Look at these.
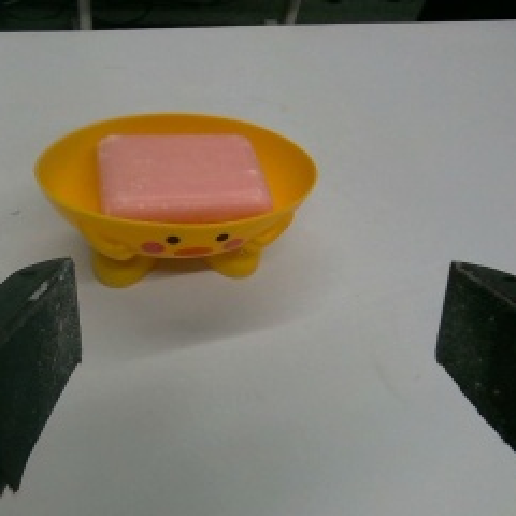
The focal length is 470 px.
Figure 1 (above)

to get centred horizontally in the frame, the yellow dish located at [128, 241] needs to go right.
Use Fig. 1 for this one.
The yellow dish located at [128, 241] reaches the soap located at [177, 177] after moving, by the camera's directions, 20 millimeters to the right, 29 millimeters up and 12 millimeters forward.
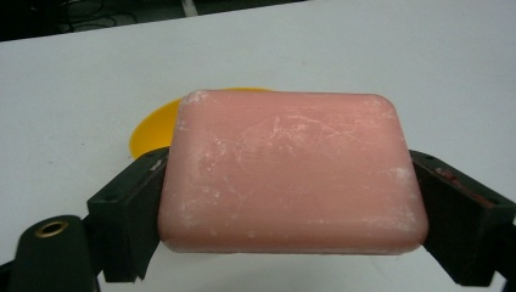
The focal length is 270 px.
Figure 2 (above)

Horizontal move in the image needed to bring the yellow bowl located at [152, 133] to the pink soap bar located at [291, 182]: right.
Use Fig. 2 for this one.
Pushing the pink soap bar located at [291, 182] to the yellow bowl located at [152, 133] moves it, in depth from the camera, farther
